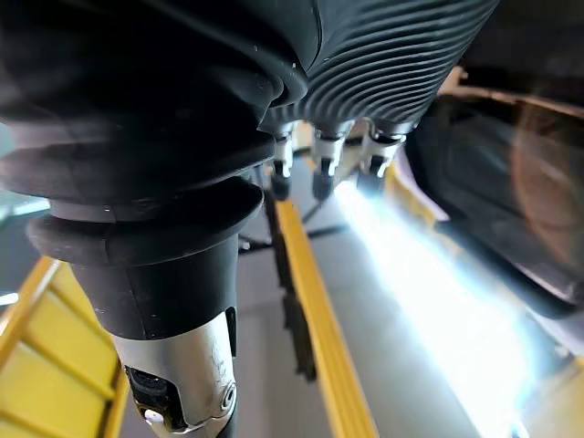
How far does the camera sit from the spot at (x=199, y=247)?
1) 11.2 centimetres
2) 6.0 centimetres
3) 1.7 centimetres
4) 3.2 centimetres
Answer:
2
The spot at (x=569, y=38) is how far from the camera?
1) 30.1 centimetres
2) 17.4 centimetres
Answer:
2
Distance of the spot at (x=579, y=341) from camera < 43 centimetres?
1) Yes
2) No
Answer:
1
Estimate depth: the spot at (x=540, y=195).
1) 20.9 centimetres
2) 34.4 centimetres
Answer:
1
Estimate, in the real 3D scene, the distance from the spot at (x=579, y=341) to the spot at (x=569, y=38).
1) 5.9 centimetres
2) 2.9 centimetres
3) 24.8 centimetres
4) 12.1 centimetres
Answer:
3
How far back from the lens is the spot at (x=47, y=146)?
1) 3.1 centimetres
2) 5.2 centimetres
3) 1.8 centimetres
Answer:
2
